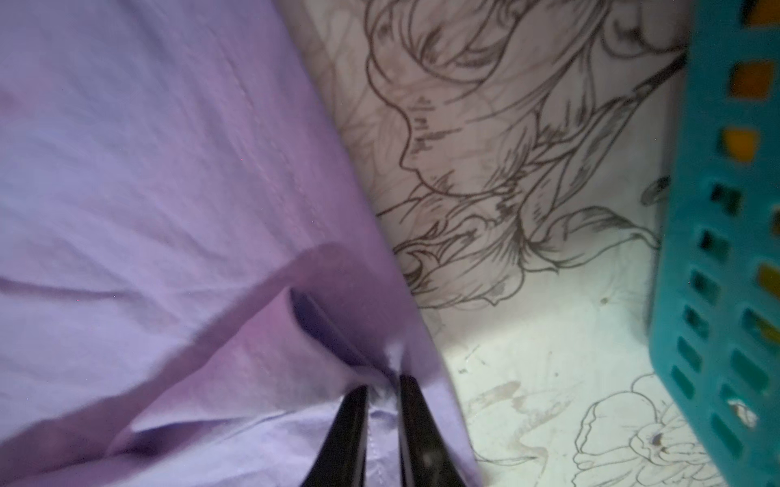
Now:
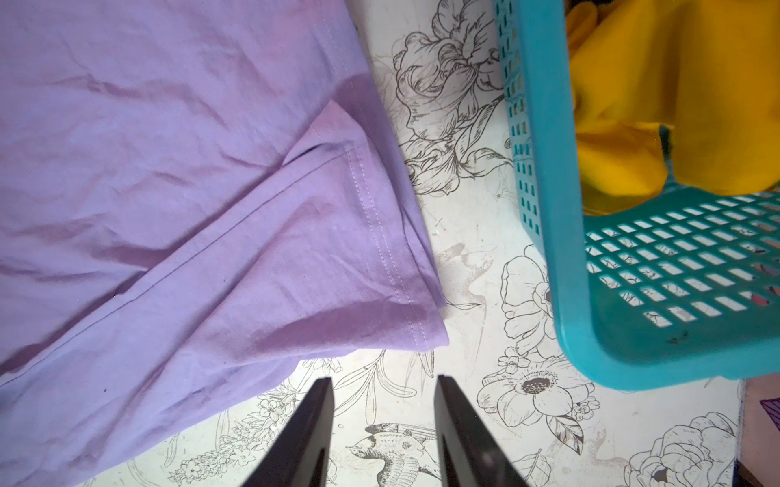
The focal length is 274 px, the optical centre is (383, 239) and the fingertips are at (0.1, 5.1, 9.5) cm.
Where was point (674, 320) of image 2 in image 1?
out of view
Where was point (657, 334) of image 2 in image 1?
out of view
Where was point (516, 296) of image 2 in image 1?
[601, 443]
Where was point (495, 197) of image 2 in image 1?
[597, 304]
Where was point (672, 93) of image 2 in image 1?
out of view
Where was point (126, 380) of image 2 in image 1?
out of view
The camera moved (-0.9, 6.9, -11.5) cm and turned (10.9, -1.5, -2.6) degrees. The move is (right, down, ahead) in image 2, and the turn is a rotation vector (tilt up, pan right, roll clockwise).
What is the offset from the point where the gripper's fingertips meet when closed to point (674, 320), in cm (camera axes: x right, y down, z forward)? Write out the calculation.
Same point in image 1: out of view, so can't triangulate
Depth ≈ 12.2 cm
Right of the camera ≈ 13.0 cm
Down from the camera ≈ 3.4 cm
From the fingertips = (right, down, depth) − fingertips = (13.0, 3.4, 12.2) − (0.1, 5.1, 9.5) = (12.9, -1.7, 2.7) cm
Between the fingers? no
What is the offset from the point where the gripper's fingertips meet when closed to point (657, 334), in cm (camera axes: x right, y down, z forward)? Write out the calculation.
Same point in image 1: out of view, so can't triangulate
Depth ≈ 11.9 cm
Right of the camera ≈ 11.9 cm
Down from the camera ≈ 3.9 cm
From the fingertips = (right, down, depth) − fingertips = (11.9, 3.9, 11.9) − (0.1, 5.1, 9.5) = (11.8, -1.2, 2.4) cm
Between the fingers? no
